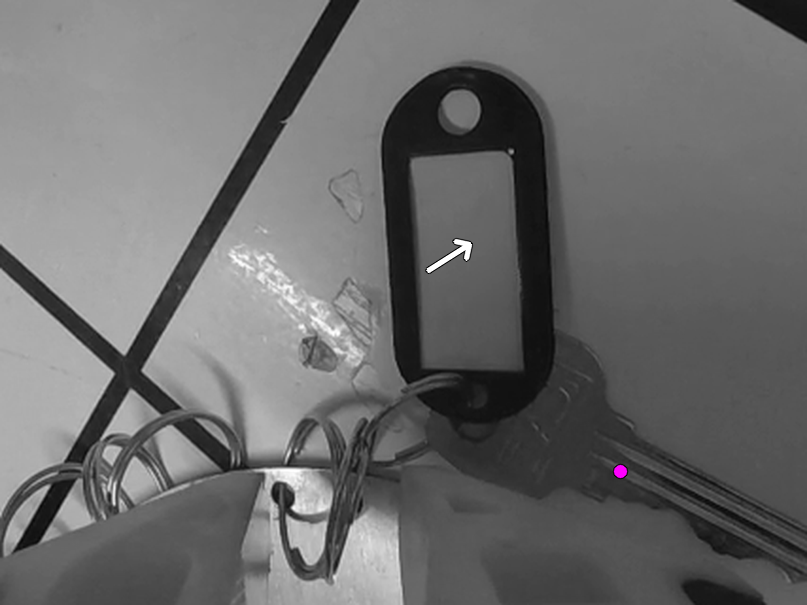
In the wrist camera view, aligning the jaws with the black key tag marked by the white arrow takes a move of 0.019 m right and 0.024 m up.
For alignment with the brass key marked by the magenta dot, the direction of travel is right.
